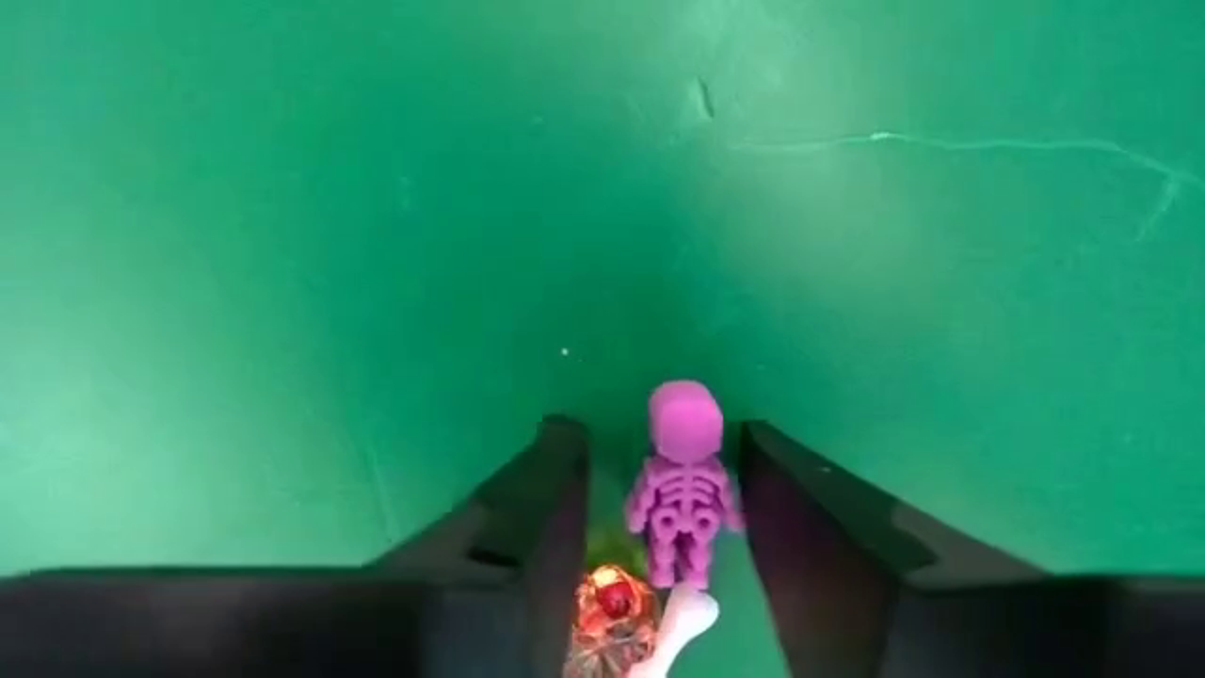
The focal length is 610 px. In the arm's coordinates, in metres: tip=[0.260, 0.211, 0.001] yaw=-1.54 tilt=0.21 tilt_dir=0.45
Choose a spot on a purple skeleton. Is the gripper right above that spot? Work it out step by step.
Purple skeleton: at (680, 486)
Where the gripper would land: (670, 442)
Error right in the picture ≈ 0.001 m
Error up in the picture ≈ -0.002 m
Picture right, in the arm's axes = (cos(yaw), sin(yaw)) = (cos(-1.54), sin(-1.54)) = (0.031, -1.000)
Picture up, in the arm's axes = (-sin(yaw), cos(yaw)) = (1.000, 0.031)
Move = error right · picture right + error up · picture up = 0.001 · (0.031, -1.000) + (-0.002) · (1.000, 0.031) = (-0.002, -0.001) m
New position = tip + move = (0.260, 0.211) + (-0.002, -0.001) = (0.258, 0.210) m
Distance to move = √((-0.002)² + (-0.001)²) = 0.002 m
Lined up (within 0.02 m)? 0.002 < 0.02, so yes
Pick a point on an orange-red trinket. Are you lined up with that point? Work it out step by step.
Orange-red trinket: at (612, 607)
Where the gripper would land: (670, 442)
Error right in the picture ≈ -0.010 m
Error up in the picture ≈ -0.027 m
Picture right, in the arm's axes = (cos(yaw), sin(yaw)) = (cos(-1.54), sin(-1.54)) = (0.031, -1.000)
Picture up, in the arm's axes = (-sin(yaw), cos(yaw)) = (1.000, 0.031)
Move = error right · picture right + error up · picture up = -0.010 · (0.031, -1.000) + (-0.027) · (1.000, 0.031) = (-0.027, 0.009) m
New position = tip + move = (0.260, 0.211) + (-0.027, 0.009) = (0.233, 0.220) m
Distance to move = √((-0.027)² + 0.009²) = 0.028 m
Lined up (within 0.02 m)? 0.028 ≥ 0.02, so no
